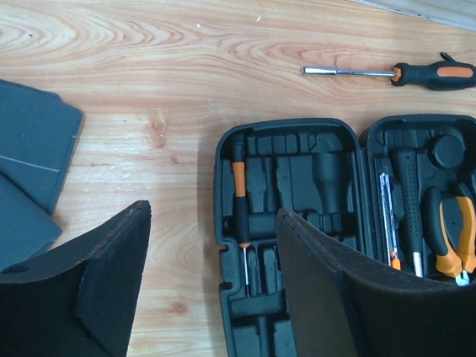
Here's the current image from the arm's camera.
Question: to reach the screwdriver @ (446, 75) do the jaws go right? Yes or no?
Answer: Yes.

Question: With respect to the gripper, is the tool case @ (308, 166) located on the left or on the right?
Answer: Right.

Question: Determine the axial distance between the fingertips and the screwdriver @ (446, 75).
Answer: About 22.0 centimetres.

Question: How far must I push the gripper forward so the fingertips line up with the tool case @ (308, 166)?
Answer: About 13.3 centimetres.

